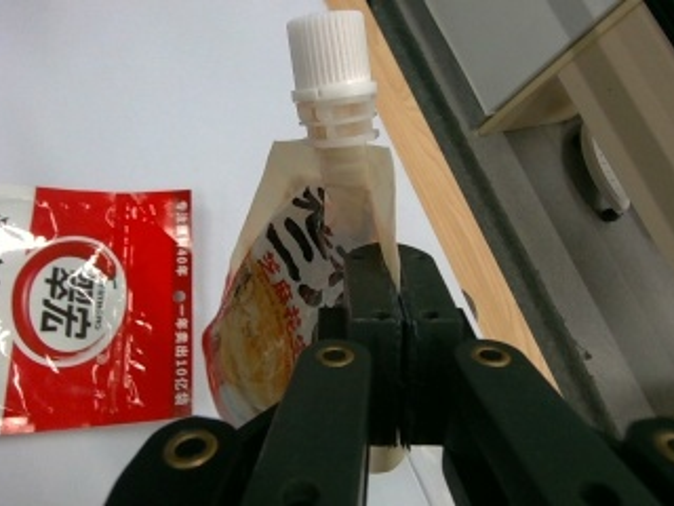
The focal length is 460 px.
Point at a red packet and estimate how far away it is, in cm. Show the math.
Pixel: (45, 268)
Endpoints: (45, 188), (45, 429)
Size in the image = 429 - 188 = 241 px
Real size ≈ 15.3 cm
Distance from the camera = focal length × real size / size in the image = 460 × 15.3 / 241 = 29.2 cm
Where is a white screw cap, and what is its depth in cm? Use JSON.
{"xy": [346, 68], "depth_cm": 9.3}
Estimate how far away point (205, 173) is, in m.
0.369
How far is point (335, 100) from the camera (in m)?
0.094
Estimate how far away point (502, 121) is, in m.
1.544
